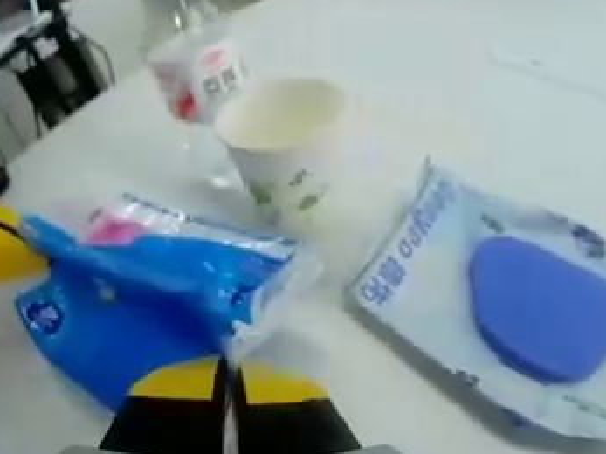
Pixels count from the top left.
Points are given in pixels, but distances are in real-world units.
[INFO] line length the spot at pixel x=283, y=407 to the spot at pixel x=468, y=437: 11.4cm
[INFO] the spot at pixel x=283, y=407 depth (from camera): 8.9cm
[INFO] the spot at pixel x=468, y=88 range from camera: 32.1cm
